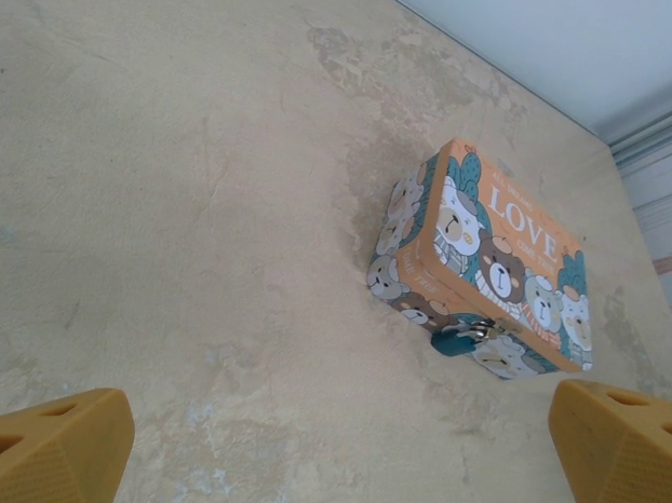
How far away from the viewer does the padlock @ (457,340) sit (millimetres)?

Around 320 millimetres.

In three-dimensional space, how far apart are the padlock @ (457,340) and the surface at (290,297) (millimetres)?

Just about 135 millimetres.

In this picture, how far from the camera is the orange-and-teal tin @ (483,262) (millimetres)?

About 289 millimetres from the camera.

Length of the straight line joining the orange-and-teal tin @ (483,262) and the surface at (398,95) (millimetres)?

That's roughly 234 millimetres.

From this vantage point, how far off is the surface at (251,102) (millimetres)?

The camera is 323 millimetres from the surface at (251,102).

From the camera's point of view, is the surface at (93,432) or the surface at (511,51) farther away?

Probably the surface at (511,51).

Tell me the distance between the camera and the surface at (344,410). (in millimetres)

270 millimetres, roughly.

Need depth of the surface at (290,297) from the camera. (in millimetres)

The camera is 279 millimetres from the surface at (290,297).

